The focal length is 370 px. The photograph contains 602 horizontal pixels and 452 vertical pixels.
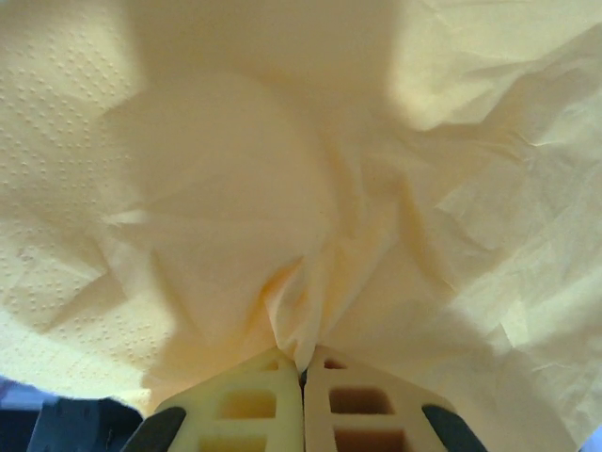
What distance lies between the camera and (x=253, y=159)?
0.106 meters

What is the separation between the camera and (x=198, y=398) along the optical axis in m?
0.066

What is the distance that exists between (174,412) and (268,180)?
0.065 metres

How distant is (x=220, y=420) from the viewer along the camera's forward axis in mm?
60

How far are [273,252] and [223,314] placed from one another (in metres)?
0.023

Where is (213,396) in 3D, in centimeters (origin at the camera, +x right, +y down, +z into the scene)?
(-1.5, 3.1, 6.7)

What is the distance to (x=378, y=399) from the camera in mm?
70

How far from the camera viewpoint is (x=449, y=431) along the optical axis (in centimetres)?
5.5

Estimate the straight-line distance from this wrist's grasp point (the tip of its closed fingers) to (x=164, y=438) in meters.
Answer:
0.044

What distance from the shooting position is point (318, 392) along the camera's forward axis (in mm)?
67

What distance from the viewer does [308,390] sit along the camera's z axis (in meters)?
0.068

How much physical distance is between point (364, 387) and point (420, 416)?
0.013 metres

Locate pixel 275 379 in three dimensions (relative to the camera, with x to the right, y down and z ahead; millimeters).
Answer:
(-4, 30, 72)

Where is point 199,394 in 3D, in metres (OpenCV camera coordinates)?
(-0.018, 0.030, 0.067)

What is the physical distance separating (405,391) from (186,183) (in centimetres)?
7.4

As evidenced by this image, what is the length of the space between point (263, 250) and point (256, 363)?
34 mm

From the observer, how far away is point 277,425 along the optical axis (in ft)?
0.190

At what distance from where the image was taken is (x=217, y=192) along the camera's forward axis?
103mm

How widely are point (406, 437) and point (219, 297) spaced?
0.063 metres

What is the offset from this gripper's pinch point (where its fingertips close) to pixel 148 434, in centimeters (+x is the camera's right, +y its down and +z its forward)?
(-2.4, -0.3, -3.7)
